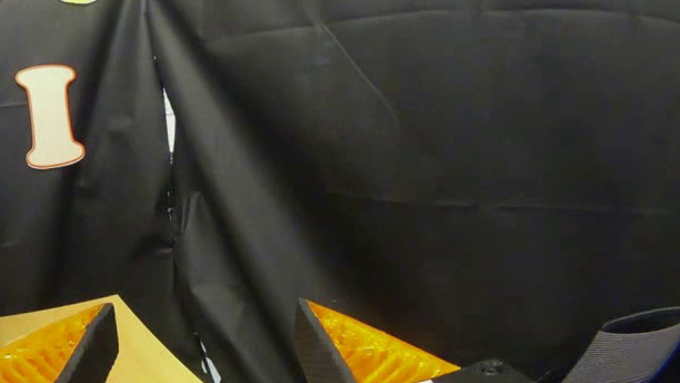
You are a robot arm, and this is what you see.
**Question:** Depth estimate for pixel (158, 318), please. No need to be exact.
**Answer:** approximately 0.96 m

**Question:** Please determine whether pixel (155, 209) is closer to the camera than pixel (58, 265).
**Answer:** no

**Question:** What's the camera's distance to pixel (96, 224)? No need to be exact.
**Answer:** approximately 0.81 m

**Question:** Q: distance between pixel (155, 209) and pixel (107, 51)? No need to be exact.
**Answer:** approximately 0.57 m

